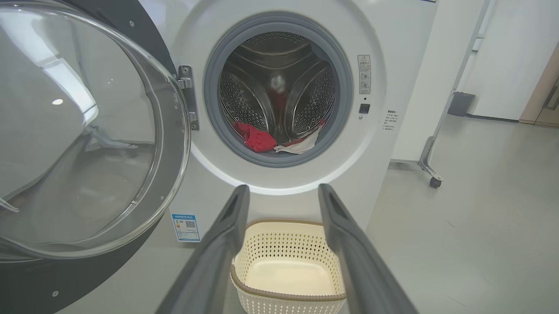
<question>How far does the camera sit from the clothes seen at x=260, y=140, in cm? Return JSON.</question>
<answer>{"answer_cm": 54.8}</answer>
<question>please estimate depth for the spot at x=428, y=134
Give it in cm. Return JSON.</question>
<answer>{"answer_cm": 110.7}</answer>
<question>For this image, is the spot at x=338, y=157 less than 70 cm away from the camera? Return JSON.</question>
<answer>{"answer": true}</answer>
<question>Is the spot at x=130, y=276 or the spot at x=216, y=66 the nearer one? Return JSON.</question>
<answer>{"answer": "spot at x=216, y=66"}</answer>
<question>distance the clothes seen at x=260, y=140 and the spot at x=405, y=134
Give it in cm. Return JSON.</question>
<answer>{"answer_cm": 90.2}</answer>
